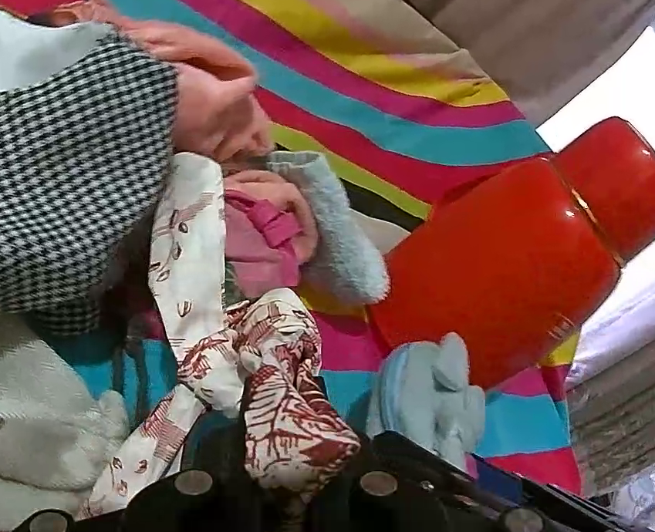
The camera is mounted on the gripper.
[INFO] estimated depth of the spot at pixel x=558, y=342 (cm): 30.7
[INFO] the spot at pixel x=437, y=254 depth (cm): 31.7
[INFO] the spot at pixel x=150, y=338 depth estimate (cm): 20.9
